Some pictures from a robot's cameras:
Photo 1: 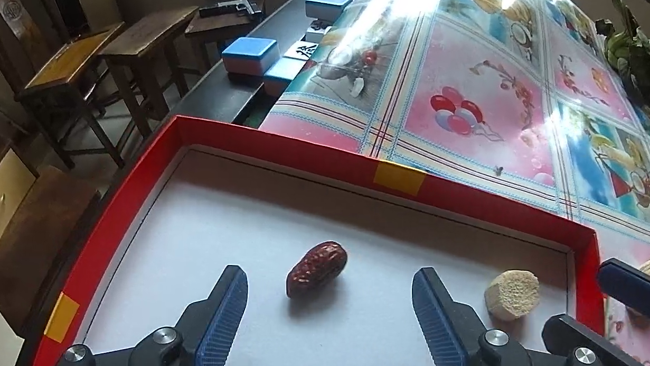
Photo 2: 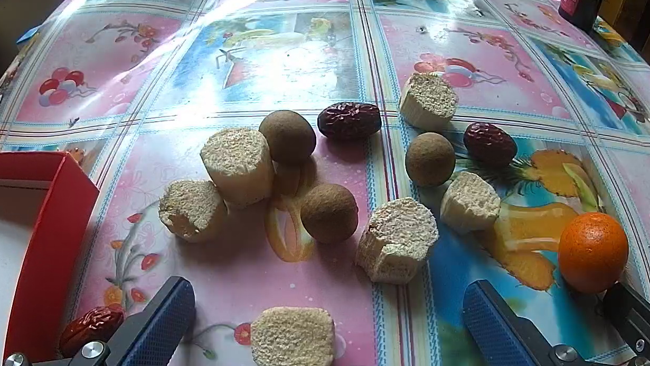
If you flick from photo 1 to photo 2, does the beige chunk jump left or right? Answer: left
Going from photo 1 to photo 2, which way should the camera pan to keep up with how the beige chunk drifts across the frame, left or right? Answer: left
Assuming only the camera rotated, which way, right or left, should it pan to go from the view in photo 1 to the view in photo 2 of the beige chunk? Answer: right
